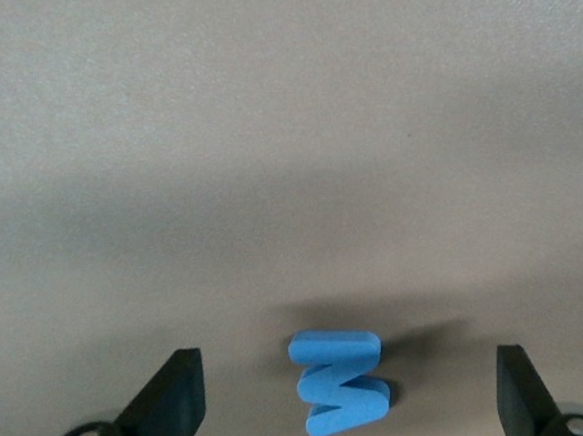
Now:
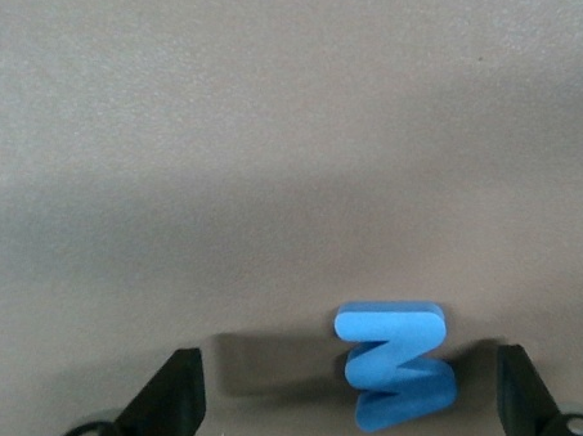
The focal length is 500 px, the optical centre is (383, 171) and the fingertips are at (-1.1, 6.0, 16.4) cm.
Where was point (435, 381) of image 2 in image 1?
[372, 397]
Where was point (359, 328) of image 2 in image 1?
[307, 353]
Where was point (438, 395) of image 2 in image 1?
[374, 408]
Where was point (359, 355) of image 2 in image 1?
[309, 375]
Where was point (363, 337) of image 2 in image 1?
[311, 361]
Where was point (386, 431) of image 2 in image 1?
out of view
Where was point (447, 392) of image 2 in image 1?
[382, 406]
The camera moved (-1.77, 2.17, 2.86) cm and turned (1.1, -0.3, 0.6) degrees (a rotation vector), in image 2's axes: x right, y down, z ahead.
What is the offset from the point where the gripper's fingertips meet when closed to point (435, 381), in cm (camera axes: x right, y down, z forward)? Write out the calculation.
In image 1: (372, 397)
Lens distortion: small
With the camera's turn undone = (372, 397) rotated by (-1.1, 0.3, -0.6) degrees = (377, 409)
Shift in x = 377 - 435 = -58 px
Pixels from centre = 377 - 383 = -6 px
Depth = (focal length · move right - pixels from centre · move ahead) / shift = (500 · (-1.77) - (-6) · 2.86) / (-58) = (-885 - (-17.16)) / (-58) = -867.84 / (-58) = 15.0 cm
Right of the camera = (x - centre x) · depth / focal length = (435 - 383) · 15.0 / 500 = 1.6 cm
Down from the camera = (y - centre y) · depth / focal length = (381 - 171) · 15.0 / 500 = 6.3 cm
Offset = (right, down, depth) - fingertips = (1.6, 6.3, 15.0) - (-1.1, 6.0, 16.4) = (2.7, 0.3, -1.4) cm
Is that point where the fingertips would close? maybe
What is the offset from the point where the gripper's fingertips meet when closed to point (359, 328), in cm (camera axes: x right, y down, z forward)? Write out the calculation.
In image 1: (307, 353)
Lens distortion: small
With the camera's turn undone = (307, 353) rotated by (-1.1, 0.3, -0.6) degrees = (311, 365)
Shift in x = 311 - 359 = -48 px
Pixels from centre = 311 - 383 = -72 px
Depth = (focal length · move right - pixels from centre · move ahead) / shift = (500 · (-1.77) - (-72) · 2.86) / (-48) = (-885 - (-205.92)) / (-48) = -679.08 / (-48) = 14.1 cm
Right of the camera = (x - centre x) · depth / focal length = (359 - 383) · 14.1 / 500 = -0.7 cm
Down from the camera = (y - centre y) · depth / focal length = (328 - 171) · 14.1 / 500 = 4.4 cm
Offset = (right, down, depth) - fingertips = (-0.7, 4.4, 14.1) - (-1.1, 6.0, 16.4) = (0.4, -1.6, -2.3) cm
Is that point where the fingertips would close? maybe
